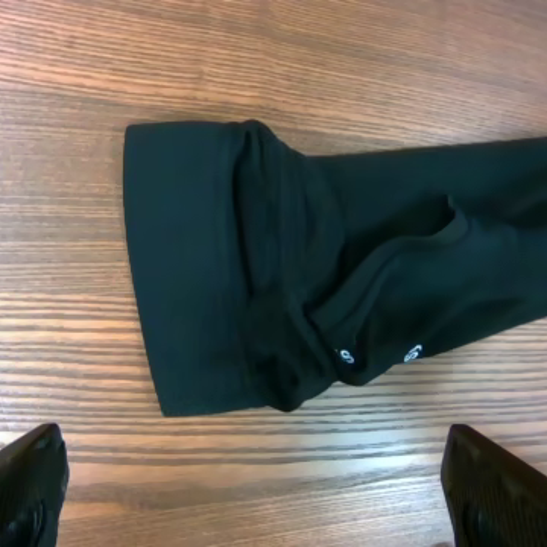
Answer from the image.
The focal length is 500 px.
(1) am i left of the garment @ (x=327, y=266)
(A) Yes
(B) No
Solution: A
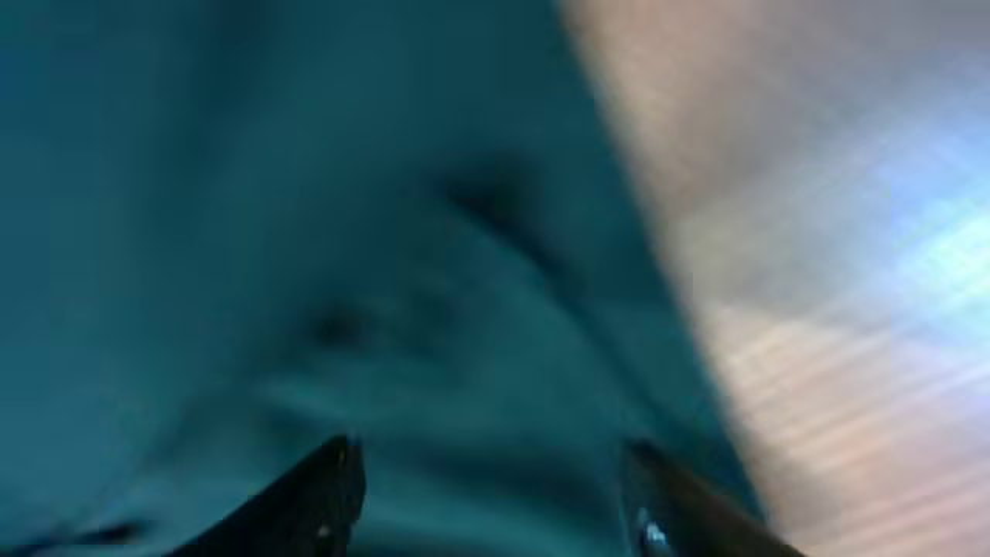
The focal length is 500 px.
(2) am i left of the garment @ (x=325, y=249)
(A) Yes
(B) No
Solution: B
